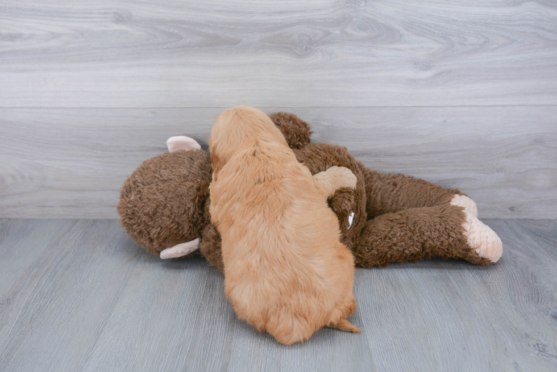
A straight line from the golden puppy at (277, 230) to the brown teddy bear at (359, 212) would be 16 cm long.
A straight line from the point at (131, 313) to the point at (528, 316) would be 46 cm long.
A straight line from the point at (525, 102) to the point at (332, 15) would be 30 cm long.
